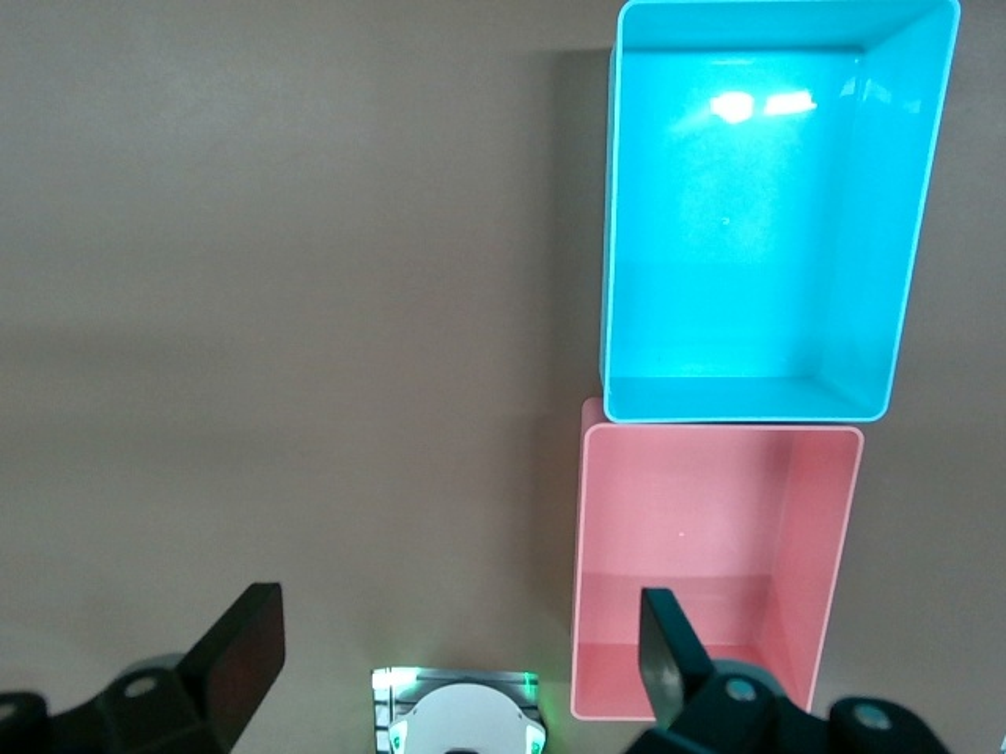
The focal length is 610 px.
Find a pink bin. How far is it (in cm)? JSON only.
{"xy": [728, 514], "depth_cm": 65.1}
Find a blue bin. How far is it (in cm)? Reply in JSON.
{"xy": [774, 126], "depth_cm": 54.2}
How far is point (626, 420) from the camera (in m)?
0.515
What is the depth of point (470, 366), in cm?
61.0
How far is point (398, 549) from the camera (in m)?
0.670
